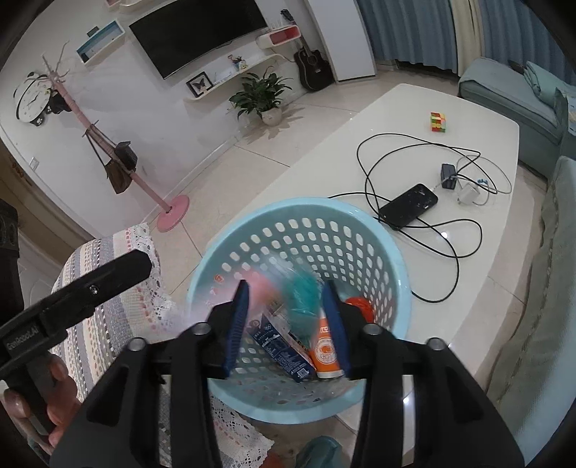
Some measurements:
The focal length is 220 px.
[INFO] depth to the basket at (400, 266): 19 cm.
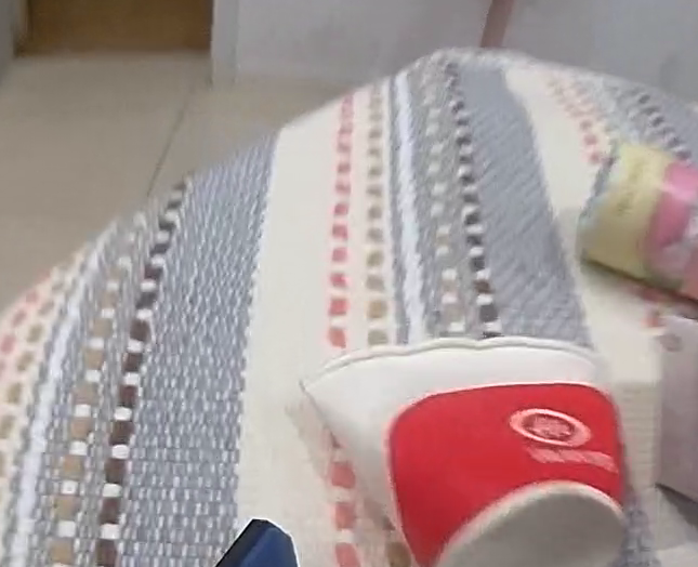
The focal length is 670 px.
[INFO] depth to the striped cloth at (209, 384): 22 cm.
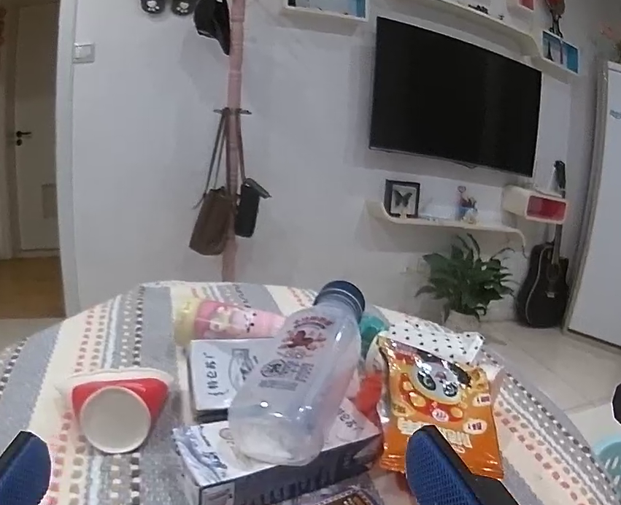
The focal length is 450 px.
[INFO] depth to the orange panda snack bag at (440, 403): 26 cm.
